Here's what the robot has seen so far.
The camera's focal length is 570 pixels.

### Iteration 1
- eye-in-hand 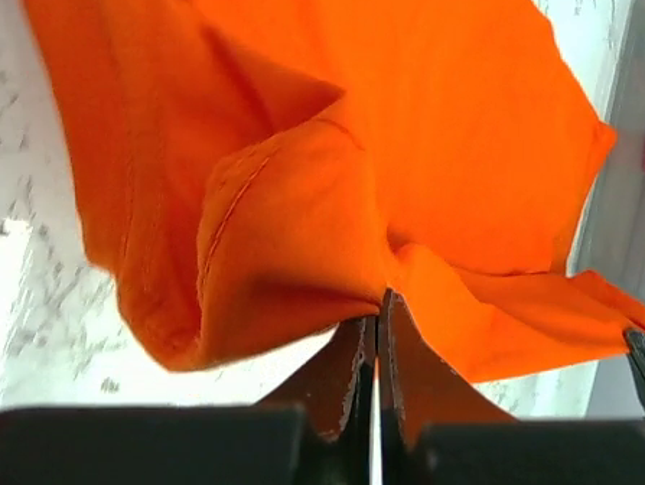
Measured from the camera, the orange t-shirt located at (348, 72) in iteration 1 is 32 centimetres away.
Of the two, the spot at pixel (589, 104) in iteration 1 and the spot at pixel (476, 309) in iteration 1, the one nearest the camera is the spot at pixel (476, 309) in iteration 1.

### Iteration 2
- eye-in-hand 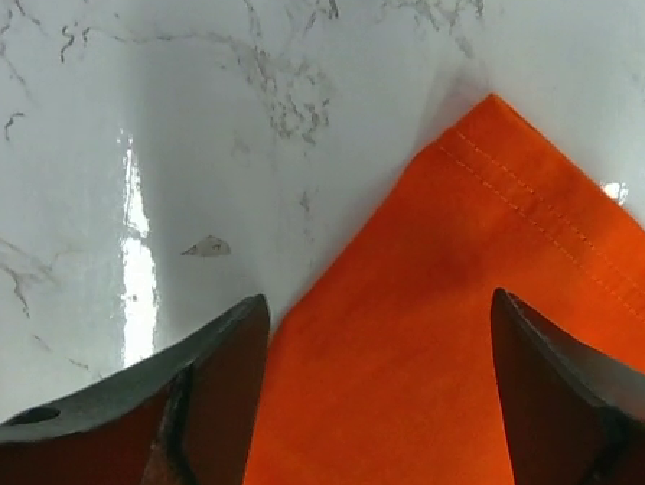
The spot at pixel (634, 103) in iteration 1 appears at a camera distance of 64 centimetres.

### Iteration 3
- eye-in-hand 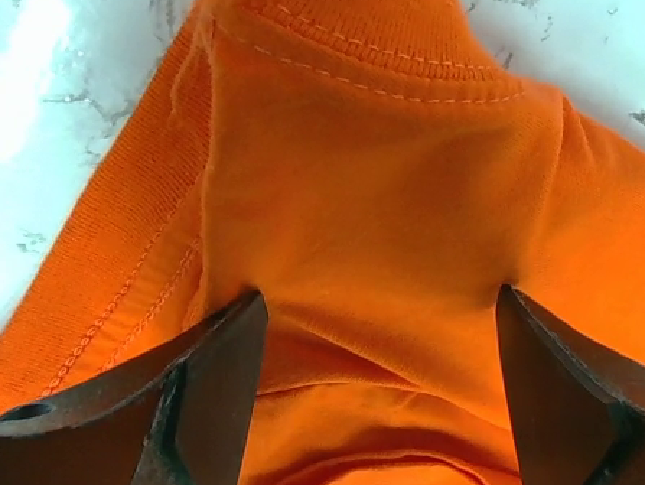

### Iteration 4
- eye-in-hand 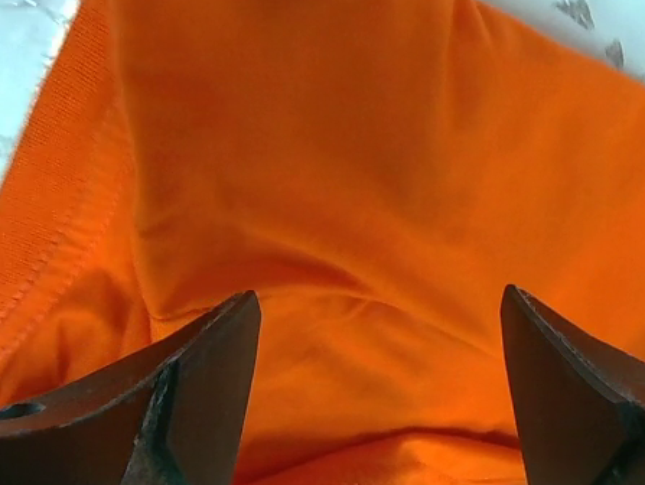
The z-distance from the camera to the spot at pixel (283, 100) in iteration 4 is 13 centimetres.
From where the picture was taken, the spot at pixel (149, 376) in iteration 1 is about 27 centimetres away.
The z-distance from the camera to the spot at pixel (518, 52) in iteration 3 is 13 centimetres.
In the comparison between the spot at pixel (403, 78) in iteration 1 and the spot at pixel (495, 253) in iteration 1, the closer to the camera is the spot at pixel (403, 78) in iteration 1.
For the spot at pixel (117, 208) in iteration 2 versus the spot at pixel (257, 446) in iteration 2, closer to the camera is the spot at pixel (117, 208) in iteration 2.
